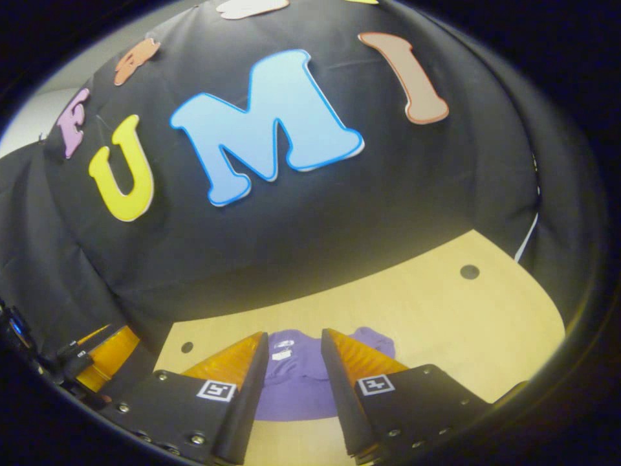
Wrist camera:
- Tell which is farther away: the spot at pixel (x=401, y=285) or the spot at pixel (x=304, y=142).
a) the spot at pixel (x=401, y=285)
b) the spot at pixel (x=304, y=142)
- a
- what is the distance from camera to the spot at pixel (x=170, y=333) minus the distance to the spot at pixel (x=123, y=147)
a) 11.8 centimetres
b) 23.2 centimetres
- b
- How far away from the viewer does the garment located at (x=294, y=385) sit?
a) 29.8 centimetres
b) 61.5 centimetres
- a
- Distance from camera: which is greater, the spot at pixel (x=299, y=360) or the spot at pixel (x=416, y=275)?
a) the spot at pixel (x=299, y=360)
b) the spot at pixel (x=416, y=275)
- b
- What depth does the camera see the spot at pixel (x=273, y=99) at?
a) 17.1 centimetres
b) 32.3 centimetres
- b
